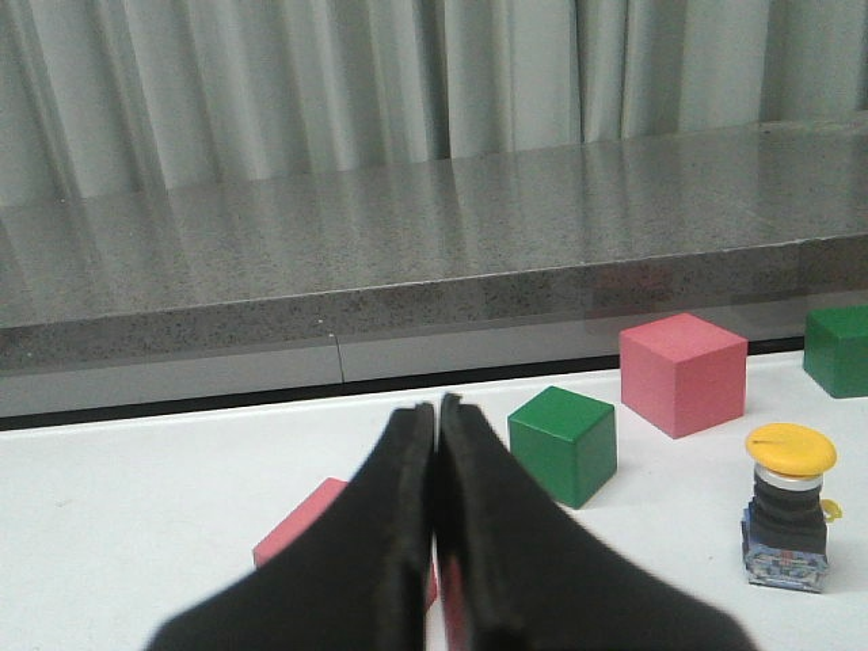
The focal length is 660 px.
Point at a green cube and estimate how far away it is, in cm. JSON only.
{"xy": [562, 430], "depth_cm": 39.8}
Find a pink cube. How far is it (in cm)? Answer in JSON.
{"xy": [682, 362], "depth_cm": 43.7}
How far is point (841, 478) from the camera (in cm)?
40.3
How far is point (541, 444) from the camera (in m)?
0.404
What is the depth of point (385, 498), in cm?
8.2
